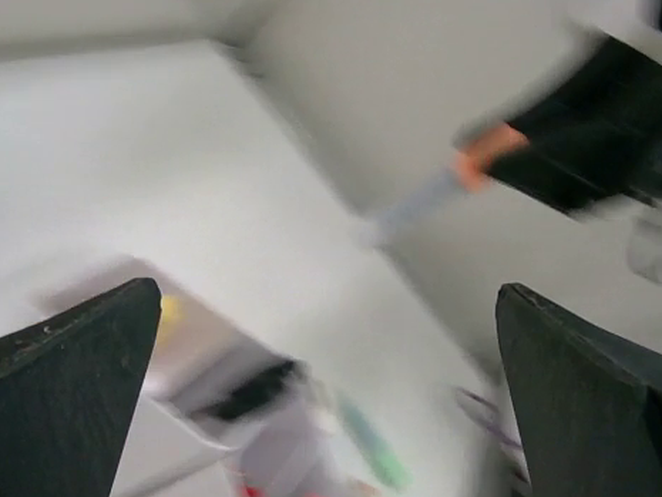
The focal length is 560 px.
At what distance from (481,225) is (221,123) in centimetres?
46.1

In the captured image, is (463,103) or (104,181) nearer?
(104,181)

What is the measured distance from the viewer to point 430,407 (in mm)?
721

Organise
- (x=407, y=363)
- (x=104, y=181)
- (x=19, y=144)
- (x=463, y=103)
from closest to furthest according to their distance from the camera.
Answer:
1. (x=19, y=144)
2. (x=104, y=181)
3. (x=407, y=363)
4. (x=463, y=103)

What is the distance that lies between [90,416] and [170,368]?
0.869 ft

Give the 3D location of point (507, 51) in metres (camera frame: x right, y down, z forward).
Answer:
(0.259, -0.288, 0.797)

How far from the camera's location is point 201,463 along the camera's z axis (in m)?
0.344

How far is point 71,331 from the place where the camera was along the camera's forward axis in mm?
106

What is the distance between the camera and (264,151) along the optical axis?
2.407ft

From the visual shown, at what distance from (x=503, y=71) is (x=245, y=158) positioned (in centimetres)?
40.8

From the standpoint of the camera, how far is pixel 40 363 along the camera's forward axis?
0.095 metres

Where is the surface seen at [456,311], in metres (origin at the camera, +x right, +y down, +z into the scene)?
(0.216, 0.107, 0.958)

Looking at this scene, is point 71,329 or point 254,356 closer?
point 71,329

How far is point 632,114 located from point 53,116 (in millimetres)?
481

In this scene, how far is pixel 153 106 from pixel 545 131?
0.450m

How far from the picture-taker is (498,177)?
1.069ft

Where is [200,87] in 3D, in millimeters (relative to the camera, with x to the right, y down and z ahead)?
(-165, -203, 699)

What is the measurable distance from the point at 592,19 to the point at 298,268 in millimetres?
527

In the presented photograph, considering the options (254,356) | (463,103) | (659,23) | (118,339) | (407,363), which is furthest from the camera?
(463,103)

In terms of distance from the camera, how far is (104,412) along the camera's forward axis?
0.120 meters

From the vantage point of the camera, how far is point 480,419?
0.792 metres

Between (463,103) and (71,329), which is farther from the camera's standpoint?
(463,103)

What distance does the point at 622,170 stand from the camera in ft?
1.079
